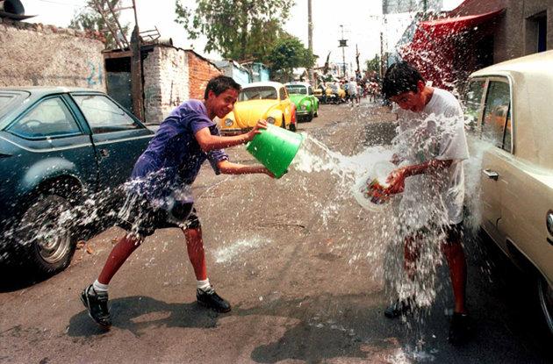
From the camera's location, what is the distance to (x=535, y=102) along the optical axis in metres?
2.84

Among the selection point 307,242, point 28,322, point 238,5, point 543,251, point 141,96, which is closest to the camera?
point 543,251

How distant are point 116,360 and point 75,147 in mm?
2571

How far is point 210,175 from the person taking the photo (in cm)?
912

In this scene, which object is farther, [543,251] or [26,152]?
[26,152]

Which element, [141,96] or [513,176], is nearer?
[513,176]

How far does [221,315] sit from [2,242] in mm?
1971

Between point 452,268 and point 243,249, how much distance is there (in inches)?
91.2

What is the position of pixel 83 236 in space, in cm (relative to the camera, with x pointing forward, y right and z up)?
(543, -227, -64)

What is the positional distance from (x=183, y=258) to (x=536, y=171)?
3.24m

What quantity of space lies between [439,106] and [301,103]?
18114mm

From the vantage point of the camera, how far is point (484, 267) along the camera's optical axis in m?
4.00

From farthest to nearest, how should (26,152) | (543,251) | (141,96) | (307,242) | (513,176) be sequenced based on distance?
(141,96), (307,242), (26,152), (513,176), (543,251)

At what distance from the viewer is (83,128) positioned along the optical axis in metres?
5.00

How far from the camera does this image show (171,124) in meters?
3.30

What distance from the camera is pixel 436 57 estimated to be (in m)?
15.3

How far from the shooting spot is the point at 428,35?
13109mm

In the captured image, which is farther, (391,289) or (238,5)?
(238,5)

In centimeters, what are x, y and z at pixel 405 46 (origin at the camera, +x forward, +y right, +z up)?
(1573, 440, 465)

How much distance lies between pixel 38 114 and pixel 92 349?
258 centimetres

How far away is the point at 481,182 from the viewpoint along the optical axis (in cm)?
357

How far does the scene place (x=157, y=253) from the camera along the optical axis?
478cm

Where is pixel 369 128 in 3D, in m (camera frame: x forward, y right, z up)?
(15.73, 3.17, 1.83)
